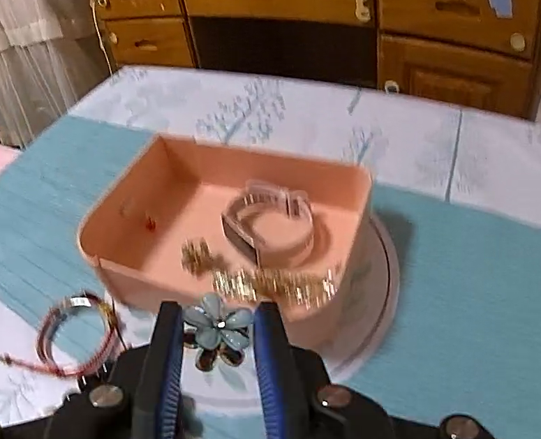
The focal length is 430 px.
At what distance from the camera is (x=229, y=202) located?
1.121 feet

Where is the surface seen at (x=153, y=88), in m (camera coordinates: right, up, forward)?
(-0.144, 0.165, 0.505)

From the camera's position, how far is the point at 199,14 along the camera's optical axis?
3.226 feet

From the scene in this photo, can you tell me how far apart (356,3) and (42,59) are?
1060 mm

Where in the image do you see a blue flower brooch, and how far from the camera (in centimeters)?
[217,328], 12.2 centimeters

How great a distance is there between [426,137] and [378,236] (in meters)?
0.130

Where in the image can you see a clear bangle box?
(272, 222)

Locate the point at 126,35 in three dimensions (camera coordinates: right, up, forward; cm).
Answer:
(-41.9, 54.7, 113.4)

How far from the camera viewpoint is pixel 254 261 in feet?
0.958

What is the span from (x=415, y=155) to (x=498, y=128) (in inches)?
4.14

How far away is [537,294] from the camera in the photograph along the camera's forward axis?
0.249 meters

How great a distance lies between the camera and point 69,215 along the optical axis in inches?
14.06

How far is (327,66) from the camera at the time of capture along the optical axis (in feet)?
3.375

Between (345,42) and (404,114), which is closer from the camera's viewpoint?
(404,114)

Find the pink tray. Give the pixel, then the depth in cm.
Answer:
[139, 280], 24.2 cm

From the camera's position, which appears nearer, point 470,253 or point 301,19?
point 470,253

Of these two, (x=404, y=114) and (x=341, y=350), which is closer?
(x=341, y=350)

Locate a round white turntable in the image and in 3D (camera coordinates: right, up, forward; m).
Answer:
(383, 288), at (0.075, -0.045, 0.271)

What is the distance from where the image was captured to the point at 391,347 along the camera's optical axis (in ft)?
0.795

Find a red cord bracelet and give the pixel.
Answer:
[75, 333]

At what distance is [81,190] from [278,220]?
19.8 centimetres

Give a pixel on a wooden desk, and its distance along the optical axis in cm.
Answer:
[313,16], 86.0 cm

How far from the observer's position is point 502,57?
72.0 cm
